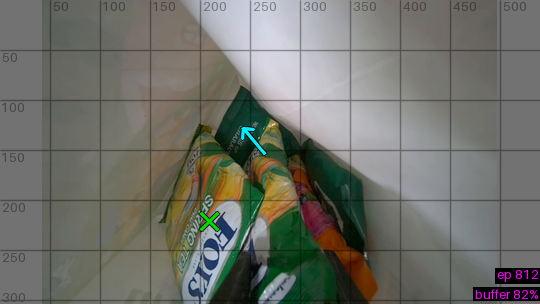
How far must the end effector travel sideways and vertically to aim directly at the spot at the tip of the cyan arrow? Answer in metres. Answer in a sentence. To point right at the spot at the tip of the cyan arrow, I need to shift 0.048 m to the left and 0.018 m up.
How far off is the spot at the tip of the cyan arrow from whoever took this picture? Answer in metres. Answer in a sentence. The distance between the lens and the spot at the tip of the cyan arrow is 0.215 m.
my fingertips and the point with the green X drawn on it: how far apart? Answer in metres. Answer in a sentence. The gap from the gripper tips to the point with the green X drawn on it is around 0.067 m.
